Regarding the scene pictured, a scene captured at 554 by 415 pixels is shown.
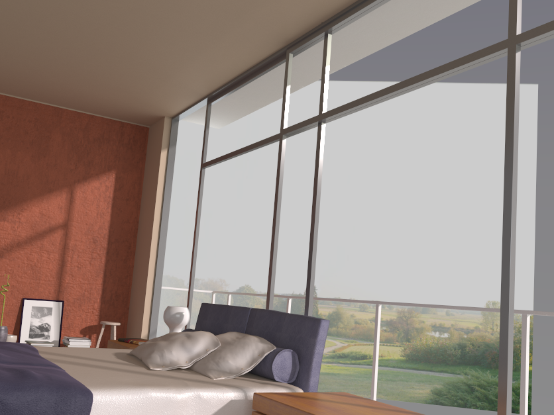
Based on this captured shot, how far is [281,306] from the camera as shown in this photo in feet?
77.0

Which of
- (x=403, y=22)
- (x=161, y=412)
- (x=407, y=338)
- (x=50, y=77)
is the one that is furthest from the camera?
(x=407, y=338)

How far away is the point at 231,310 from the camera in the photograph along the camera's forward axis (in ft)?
14.0

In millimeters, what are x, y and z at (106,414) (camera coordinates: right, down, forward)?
(-755, 915, 2565)

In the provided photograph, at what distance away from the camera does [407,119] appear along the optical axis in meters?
24.0

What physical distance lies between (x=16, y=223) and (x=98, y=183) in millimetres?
1073

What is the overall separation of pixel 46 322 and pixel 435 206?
18.8 meters

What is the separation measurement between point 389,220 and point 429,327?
4.39m

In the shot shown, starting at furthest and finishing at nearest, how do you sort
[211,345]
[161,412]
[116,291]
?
[116,291] > [211,345] > [161,412]

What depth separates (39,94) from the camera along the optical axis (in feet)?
22.3

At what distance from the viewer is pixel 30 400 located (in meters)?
2.38

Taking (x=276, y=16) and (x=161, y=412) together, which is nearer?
(x=161, y=412)

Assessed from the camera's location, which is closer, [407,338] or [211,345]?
[211,345]

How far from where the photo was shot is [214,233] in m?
24.4

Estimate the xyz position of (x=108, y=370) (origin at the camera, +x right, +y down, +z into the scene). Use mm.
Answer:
(-910, 883, 3134)

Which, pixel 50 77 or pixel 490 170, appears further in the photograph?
pixel 490 170

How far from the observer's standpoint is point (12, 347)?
358 centimetres

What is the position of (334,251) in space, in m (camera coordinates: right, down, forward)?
(2.30, 1.75, 23.56)

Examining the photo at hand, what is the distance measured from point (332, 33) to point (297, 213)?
19552mm

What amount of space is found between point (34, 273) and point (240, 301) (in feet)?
56.7

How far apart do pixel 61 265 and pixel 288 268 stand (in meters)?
17.1

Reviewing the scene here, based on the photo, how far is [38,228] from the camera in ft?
22.6

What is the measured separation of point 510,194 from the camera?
2852 millimetres
